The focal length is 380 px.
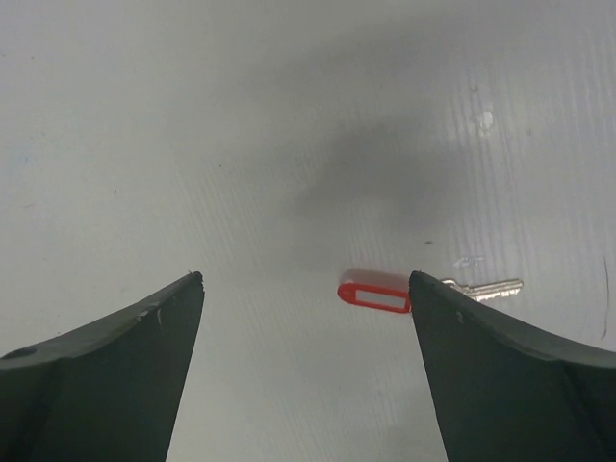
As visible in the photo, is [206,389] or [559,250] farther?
[206,389]

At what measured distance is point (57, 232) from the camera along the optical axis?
288mm

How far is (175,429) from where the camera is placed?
31.8 centimetres

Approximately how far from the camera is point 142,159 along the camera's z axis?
0.818 ft

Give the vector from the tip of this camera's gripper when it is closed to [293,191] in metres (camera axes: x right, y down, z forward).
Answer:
(-0.008, -0.045, 0.079)

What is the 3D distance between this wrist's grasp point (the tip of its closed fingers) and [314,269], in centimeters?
9.1

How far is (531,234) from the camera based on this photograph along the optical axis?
0.200 metres

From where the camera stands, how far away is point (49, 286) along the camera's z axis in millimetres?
307

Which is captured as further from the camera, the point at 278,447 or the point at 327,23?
the point at 278,447

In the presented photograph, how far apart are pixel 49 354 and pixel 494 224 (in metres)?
0.202

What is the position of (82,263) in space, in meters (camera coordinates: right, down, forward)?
(-0.177, 0.021, 0.290)

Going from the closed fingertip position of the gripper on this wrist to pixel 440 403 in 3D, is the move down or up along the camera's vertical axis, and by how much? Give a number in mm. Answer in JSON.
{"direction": "down", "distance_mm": 34}

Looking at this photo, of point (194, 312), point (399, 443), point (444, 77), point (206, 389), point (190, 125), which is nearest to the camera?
point (194, 312)

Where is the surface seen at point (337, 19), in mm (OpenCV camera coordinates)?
(15, -113, 195)

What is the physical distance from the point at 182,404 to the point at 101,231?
15.3cm

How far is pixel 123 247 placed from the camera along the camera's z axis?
27.5 cm

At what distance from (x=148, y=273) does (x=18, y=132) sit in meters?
0.139

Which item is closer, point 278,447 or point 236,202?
point 236,202

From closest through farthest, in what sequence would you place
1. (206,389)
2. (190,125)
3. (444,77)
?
(444,77)
(190,125)
(206,389)

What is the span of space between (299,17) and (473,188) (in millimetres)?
130

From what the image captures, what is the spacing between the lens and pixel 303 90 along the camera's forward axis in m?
0.210

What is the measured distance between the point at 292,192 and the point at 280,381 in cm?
14.0

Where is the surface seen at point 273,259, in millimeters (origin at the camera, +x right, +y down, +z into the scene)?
(-23, 15, 245)

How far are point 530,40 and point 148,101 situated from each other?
0.215 meters

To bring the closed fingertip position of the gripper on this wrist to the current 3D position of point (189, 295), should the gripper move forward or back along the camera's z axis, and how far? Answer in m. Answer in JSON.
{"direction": "back", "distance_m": 0.020}

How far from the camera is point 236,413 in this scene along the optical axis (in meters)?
0.294

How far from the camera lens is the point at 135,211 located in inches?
10.36
